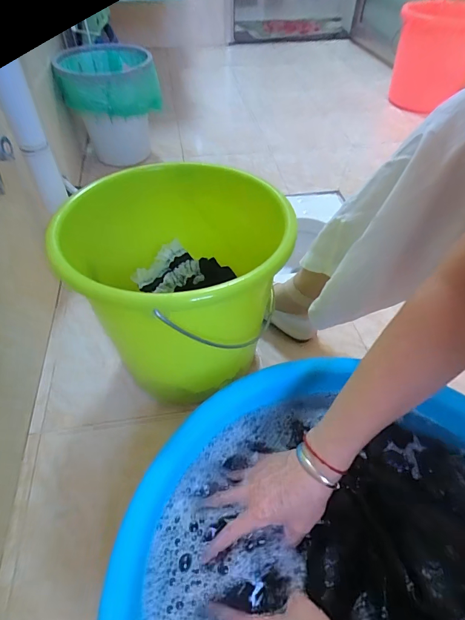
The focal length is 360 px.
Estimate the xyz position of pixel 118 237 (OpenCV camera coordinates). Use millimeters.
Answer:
(-192, -122, 602)

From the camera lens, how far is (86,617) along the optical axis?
17.15 inches

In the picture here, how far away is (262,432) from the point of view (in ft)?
1.48

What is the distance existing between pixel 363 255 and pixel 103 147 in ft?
2.97

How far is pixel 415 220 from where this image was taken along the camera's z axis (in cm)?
40.7

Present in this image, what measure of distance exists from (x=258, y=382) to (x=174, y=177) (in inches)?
13.21

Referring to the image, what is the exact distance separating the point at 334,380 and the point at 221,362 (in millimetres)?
175

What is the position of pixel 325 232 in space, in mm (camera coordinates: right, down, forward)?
(140, -118, 540)

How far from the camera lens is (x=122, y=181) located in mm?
520

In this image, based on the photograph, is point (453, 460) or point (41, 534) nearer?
point (453, 460)

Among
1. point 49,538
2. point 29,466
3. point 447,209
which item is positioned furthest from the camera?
point 29,466

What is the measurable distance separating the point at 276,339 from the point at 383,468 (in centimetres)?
31.8

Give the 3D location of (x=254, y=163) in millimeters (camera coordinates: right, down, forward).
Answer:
(70, -466, 1134)

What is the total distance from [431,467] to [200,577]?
0.963 feet

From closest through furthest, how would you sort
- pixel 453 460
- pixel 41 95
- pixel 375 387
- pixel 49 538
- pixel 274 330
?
pixel 375 387, pixel 453 460, pixel 49 538, pixel 274 330, pixel 41 95

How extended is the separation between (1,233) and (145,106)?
2.017 feet

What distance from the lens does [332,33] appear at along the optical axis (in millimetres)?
2191

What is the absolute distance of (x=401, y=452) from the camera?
0.44m

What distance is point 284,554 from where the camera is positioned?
37.2 cm

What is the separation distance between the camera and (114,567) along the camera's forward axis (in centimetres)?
34.9

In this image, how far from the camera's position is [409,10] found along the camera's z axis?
4.476ft

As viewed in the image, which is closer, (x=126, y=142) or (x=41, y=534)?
(x=41, y=534)

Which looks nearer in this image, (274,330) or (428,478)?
(428,478)
